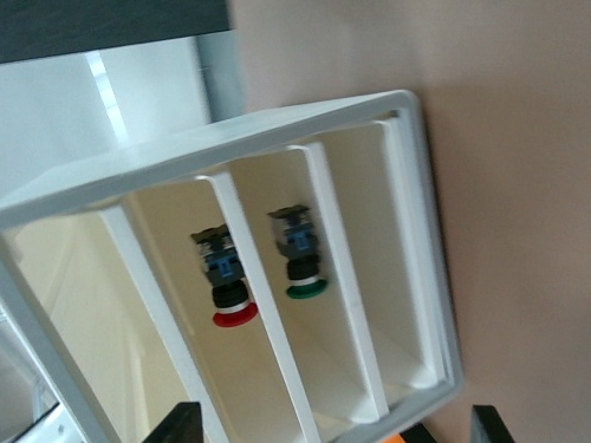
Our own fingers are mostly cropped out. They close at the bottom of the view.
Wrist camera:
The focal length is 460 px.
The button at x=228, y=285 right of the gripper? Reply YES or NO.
NO

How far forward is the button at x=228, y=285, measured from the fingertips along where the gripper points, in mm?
205 millimetres

